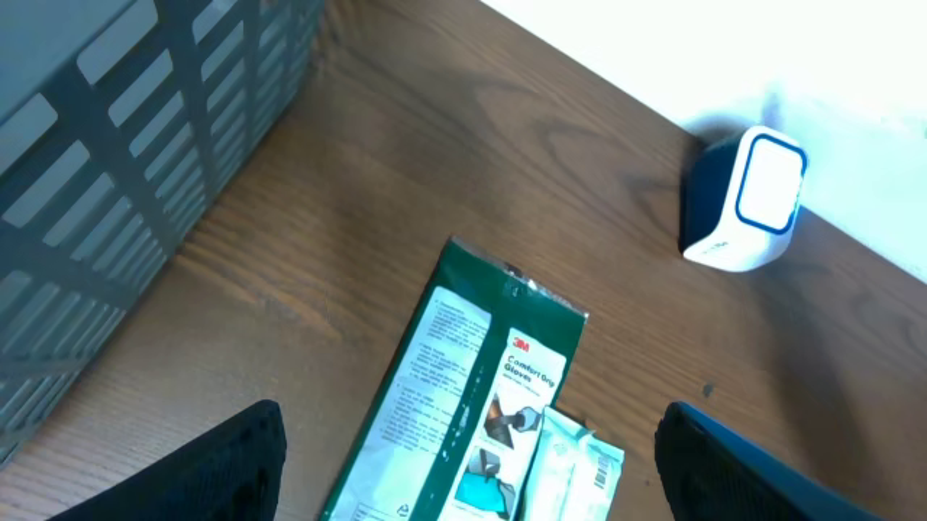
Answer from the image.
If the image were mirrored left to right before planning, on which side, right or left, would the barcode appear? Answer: left
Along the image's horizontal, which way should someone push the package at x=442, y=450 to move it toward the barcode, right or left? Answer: right
